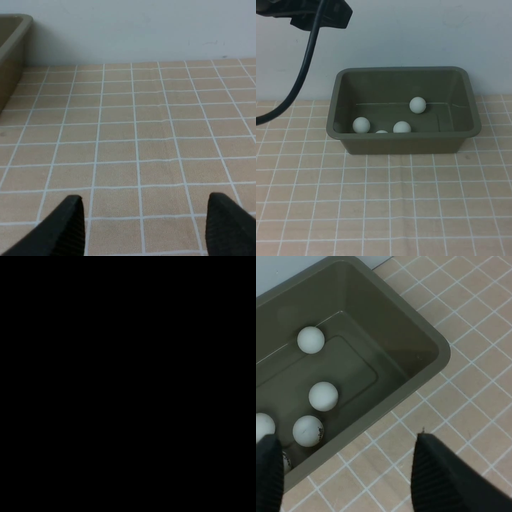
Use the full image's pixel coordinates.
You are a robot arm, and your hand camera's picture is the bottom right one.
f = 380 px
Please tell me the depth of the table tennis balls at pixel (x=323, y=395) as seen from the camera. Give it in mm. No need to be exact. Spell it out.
Four hundred ninety millimetres
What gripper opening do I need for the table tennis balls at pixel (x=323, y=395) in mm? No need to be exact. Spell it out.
Thirty-nine millimetres
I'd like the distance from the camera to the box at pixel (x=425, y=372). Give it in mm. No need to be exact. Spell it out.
Four hundred forty-seven millimetres
